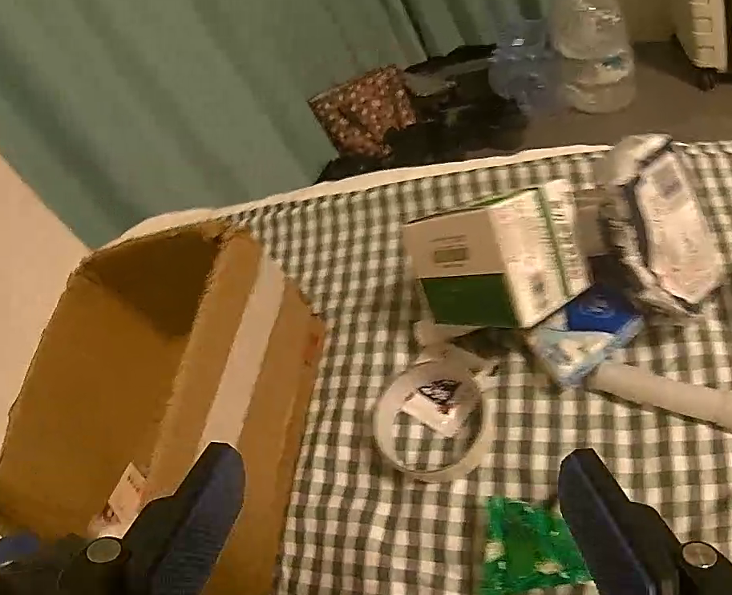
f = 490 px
more distant: the surface at 446,564 or the surface at 102,119 ... the surface at 102,119
closer: the surface at 685,309 or the surface at 311,323 ... the surface at 685,309
the surface at 530,321 depth from viewpoint ... 275 mm
depth of the surface at 529,462 ... 290 mm
